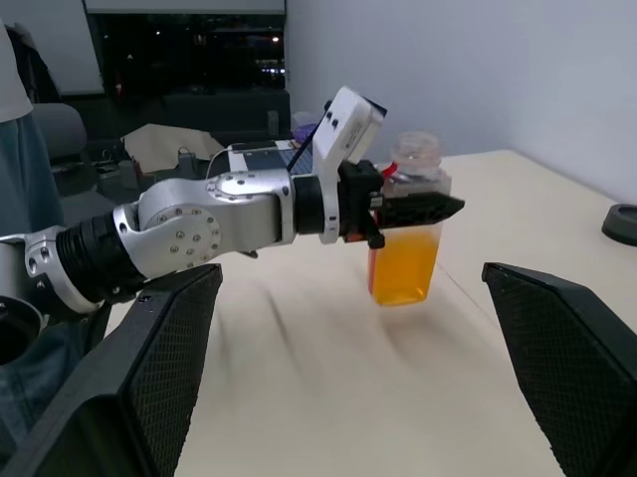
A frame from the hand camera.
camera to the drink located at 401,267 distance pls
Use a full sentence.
The estimated depth of the drink located at 401,267 from the camera is 377 mm.

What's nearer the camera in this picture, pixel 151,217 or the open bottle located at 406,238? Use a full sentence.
Looking at pixel 151,217 and the open bottle located at 406,238, what sits nearer the lens is pixel 151,217.

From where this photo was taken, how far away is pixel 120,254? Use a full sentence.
Seen from the camera, pixel 120,254 lies at a depth of 267 mm.

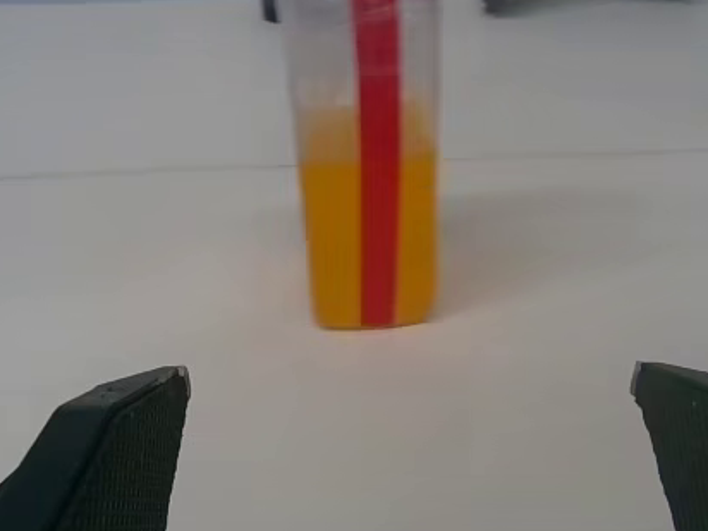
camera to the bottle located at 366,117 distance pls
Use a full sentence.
The estimated depth of the bottle located at 366,117 from the camera is 187 mm.

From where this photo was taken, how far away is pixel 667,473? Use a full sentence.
Seen from the camera, pixel 667,473 lies at a depth of 92 mm.

